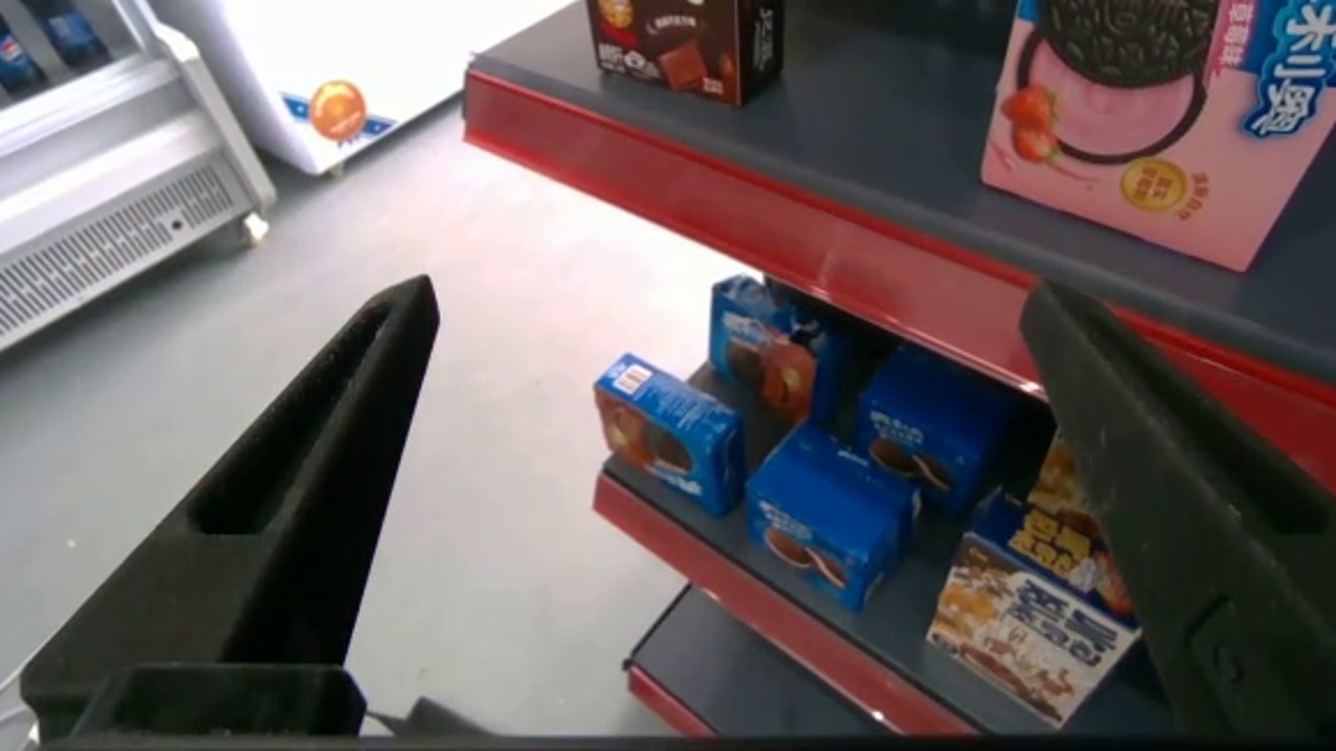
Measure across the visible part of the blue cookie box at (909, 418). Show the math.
Actual size ≈ 11.1 cm
Endpoints: (862, 396), (991, 457)
Size in pixels = √((991 - 862)² + (457 - 396)²) = 143 px
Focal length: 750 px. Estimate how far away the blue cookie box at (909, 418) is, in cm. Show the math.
Distance = focal length × actual size / size in pixels = 750 × 11.1 / 143 = 58.2 cm
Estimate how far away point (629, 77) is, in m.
0.390
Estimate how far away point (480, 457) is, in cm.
134.4
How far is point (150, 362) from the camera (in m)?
1.592
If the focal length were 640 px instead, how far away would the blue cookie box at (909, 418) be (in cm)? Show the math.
Distance = focal length × actual size / size in pixels = 640 × 11.1 / 143 = 49.7 cm
